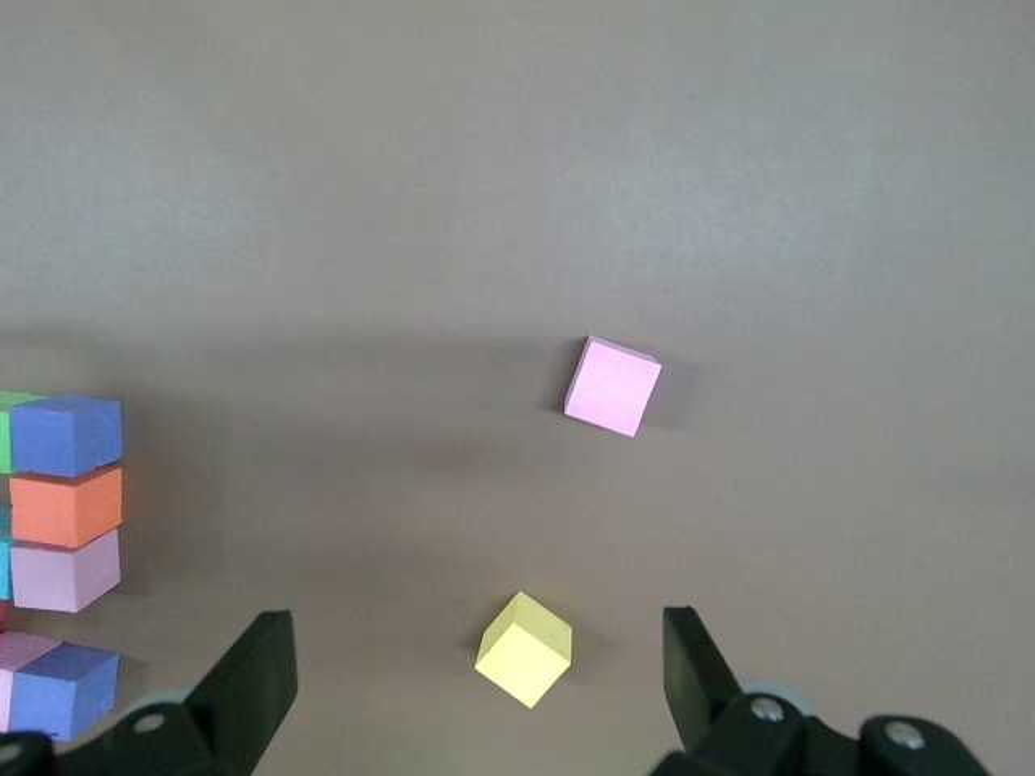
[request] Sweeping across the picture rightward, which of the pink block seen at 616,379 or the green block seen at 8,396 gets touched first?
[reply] the green block
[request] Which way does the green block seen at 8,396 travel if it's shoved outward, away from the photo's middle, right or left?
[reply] left
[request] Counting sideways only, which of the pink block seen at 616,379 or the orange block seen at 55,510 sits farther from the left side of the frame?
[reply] the pink block
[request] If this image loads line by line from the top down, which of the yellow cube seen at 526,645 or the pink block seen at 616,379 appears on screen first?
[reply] the pink block
